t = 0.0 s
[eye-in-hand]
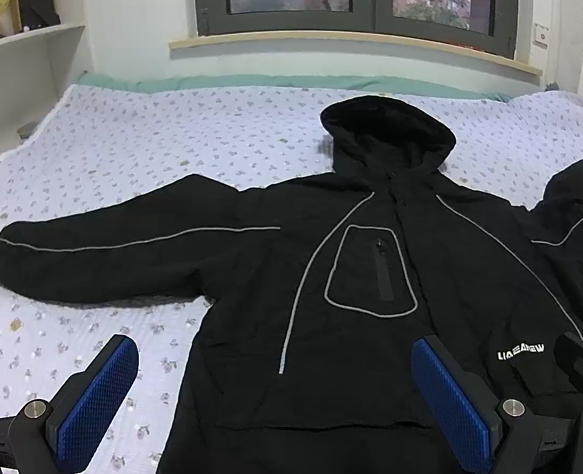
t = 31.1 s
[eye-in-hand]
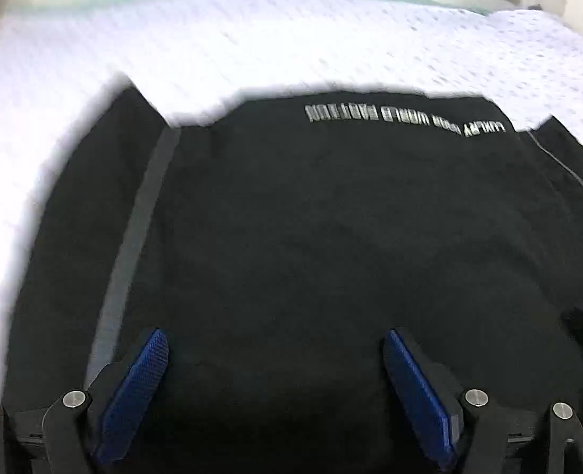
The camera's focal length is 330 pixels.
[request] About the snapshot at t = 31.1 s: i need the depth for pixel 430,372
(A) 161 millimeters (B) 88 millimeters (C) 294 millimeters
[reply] B
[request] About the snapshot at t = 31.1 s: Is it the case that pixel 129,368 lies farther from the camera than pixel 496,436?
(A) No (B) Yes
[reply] B
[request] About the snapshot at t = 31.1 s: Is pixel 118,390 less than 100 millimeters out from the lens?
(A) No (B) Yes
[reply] B
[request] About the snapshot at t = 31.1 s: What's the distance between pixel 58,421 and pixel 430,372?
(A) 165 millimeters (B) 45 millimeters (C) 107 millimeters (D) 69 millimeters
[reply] C
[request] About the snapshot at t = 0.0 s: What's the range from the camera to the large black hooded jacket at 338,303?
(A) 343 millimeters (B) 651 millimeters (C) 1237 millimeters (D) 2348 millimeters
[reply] A
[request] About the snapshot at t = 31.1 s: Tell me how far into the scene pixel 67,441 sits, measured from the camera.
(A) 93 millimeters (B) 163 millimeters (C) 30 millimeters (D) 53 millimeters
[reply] D
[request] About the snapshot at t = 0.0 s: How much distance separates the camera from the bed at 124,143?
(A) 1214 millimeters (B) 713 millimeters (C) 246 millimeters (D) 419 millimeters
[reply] B
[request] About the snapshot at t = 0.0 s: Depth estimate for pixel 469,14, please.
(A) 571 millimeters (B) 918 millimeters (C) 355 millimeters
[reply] B
